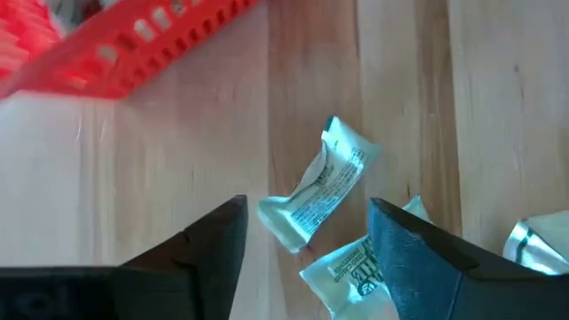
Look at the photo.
required vertical gripper shift to the red basket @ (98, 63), wrist frame (cm; use signs: + is up): +5.4
move to the packet @ (293, 214) in tool frame (cm; positive means left and up and forward): [+0.7, -1.0, +1.6]
the red basket lateral side vs the fingertips: left
